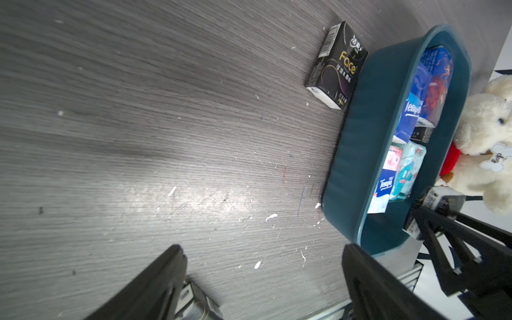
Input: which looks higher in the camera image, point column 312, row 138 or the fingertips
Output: Point column 312, row 138
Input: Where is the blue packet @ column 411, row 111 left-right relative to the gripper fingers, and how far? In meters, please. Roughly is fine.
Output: Right 0.16 meters
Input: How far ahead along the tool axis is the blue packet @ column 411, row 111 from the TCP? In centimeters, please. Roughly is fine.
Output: ~12 centimeters
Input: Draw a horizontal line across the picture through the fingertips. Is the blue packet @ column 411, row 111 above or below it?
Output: Above
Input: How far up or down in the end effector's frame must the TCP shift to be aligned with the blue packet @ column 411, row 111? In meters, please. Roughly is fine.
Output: Up 0.04 meters
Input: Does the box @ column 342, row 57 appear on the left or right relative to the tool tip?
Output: Right
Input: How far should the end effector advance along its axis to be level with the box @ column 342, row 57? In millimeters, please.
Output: ~130 millimeters
